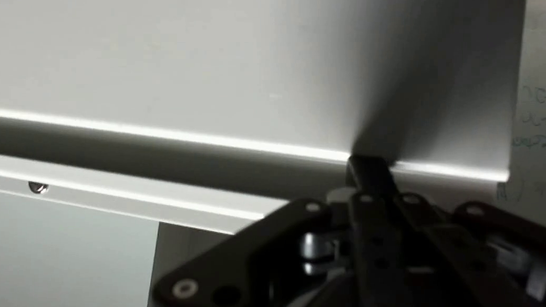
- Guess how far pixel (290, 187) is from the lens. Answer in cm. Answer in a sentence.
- Along the camera's viewing axis, pixel (290, 187) is 17.4 cm out.
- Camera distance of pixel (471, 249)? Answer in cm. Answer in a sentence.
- Measured from the camera, pixel (471, 249) is 9.3 cm away.
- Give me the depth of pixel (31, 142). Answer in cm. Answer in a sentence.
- Pixel (31, 142) sits 20.3 cm from the camera.
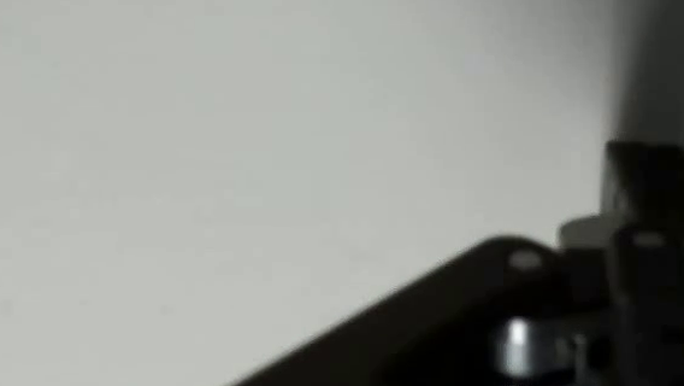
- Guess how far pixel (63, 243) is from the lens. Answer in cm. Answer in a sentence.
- Along the camera's viewing axis, pixel (63, 243) is 19.0 cm out.
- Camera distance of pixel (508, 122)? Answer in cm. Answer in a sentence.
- Measured from the camera, pixel (508, 122) is 16.5 cm away.
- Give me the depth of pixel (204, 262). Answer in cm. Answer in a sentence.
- Pixel (204, 262) sits 18.5 cm from the camera.
